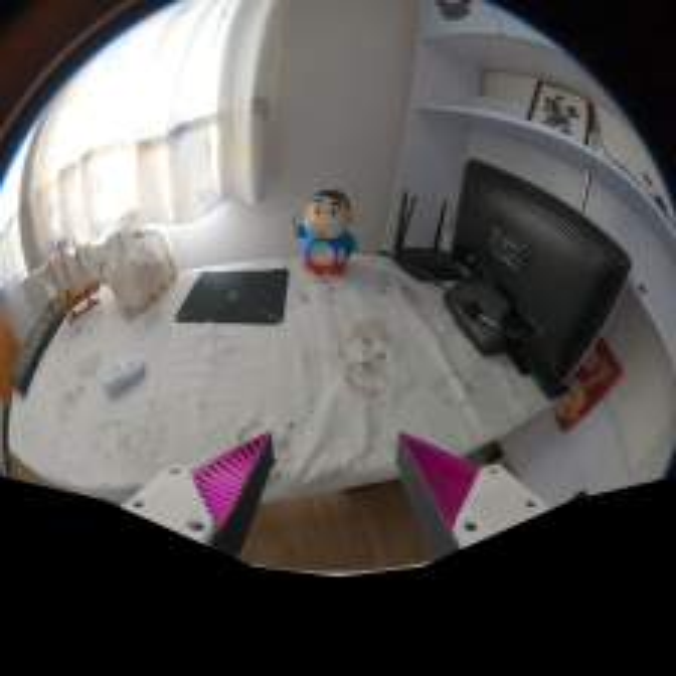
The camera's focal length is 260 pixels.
Which has the lower depth value, the black monitor at column 544, row 267 or the small cartoon figurine at column 324, row 230?
the black monitor
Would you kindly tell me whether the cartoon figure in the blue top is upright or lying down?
The cartoon figure is standing upright.
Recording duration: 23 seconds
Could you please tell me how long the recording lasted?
The recording lasted 23 seconds.
Depth check: is the point at column 125, row 378 in front of the spot at pixel column 270, row 532 from the camera's point of view? Write 1 for yes and 0 for no.
1
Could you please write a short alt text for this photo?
A gripper faces a cloth-covered table by a curtained window, with a cartoon figurine, a black monitor and other items on it.
which is nearer, the spot at pixel column 430, row 360 or the white patterned cloth at column 273, row 408
the white patterned cloth at column 273, row 408
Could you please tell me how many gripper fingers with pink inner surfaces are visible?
Two gripper fingers
